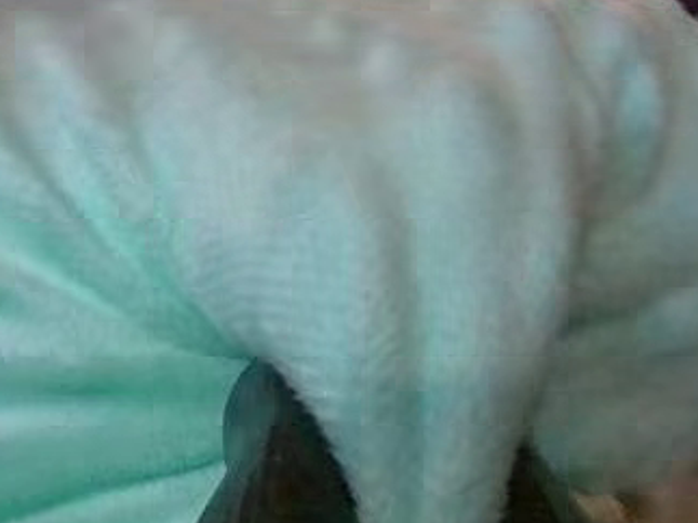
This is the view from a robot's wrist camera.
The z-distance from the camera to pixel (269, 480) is 6.6 cm.
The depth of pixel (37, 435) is 10.2 cm.
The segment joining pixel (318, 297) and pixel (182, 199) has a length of 3.0 cm.
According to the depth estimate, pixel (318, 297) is 7.6 cm from the camera.
